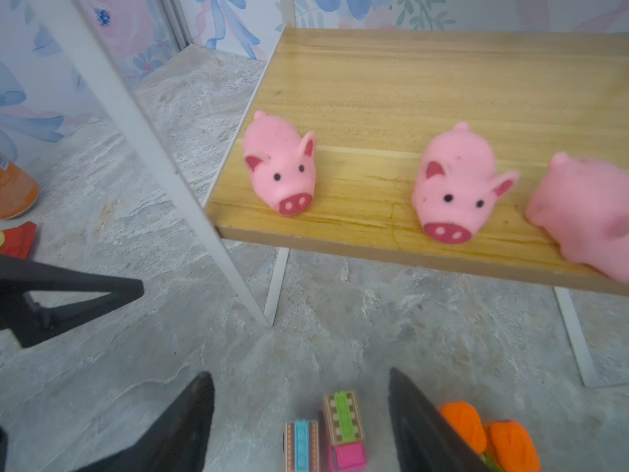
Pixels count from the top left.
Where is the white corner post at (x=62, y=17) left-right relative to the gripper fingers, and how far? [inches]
Left 2.0 in.
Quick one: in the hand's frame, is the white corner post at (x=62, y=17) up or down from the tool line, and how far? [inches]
Up 4.0 in.
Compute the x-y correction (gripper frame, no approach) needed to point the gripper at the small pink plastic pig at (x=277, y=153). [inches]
Left 0.3 in / up 2.6 in.
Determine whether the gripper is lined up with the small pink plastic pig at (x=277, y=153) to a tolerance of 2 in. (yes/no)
No.
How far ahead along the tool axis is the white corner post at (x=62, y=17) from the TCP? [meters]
Roughly 0.012 m.
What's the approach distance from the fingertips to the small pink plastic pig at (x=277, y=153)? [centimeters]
Roughly 5.4 cm.
